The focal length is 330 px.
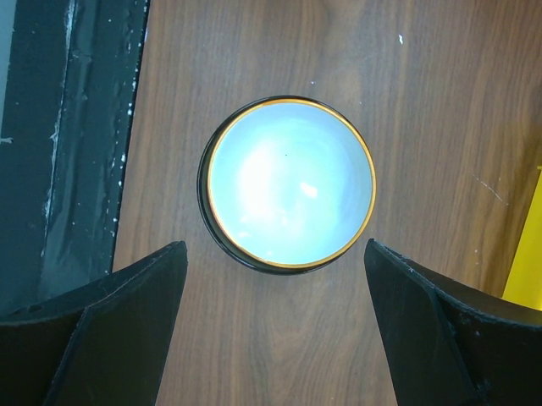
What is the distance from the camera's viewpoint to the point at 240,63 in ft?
0.978

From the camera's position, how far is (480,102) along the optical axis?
30.2 centimetres

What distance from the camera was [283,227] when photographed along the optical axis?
0.761 feet

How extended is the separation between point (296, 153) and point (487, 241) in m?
0.216

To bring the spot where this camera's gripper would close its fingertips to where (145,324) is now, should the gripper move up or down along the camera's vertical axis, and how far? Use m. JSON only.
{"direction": "down", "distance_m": 0.018}

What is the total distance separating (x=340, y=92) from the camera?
0.986 ft

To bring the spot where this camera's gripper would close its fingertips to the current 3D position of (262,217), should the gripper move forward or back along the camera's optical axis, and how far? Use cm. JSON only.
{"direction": "forward", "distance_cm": 8.4}

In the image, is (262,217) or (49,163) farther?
(49,163)

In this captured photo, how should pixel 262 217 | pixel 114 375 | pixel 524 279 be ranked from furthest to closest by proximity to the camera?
1. pixel 524 279
2. pixel 262 217
3. pixel 114 375

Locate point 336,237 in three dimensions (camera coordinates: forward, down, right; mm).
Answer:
(221, 19, 39)

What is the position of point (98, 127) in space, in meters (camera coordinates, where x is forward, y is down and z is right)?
(0.299, -0.073, -0.162)

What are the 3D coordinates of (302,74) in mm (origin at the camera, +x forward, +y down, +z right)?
(299, -120, 23)

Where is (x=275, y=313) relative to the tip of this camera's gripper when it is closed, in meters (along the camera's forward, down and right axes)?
(0.165, 0.082, -0.001)

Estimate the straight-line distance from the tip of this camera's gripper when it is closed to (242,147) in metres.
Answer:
0.100

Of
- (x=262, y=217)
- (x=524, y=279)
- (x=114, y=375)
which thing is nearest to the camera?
(x=114, y=375)

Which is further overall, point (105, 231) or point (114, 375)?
point (105, 231)

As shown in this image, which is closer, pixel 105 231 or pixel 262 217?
pixel 262 217

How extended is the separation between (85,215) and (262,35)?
0.230 metres

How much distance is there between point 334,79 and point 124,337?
275 millimetres

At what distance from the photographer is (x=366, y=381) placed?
32.0 cm

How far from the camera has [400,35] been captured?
11.70 inches

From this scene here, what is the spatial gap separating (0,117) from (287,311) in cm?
31.3

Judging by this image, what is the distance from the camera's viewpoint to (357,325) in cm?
31.6

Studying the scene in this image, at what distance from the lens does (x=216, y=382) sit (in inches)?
12.58

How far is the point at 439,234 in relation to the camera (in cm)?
31.0

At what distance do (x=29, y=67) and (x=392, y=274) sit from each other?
347mm

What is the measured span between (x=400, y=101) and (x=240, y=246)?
198 millimetres
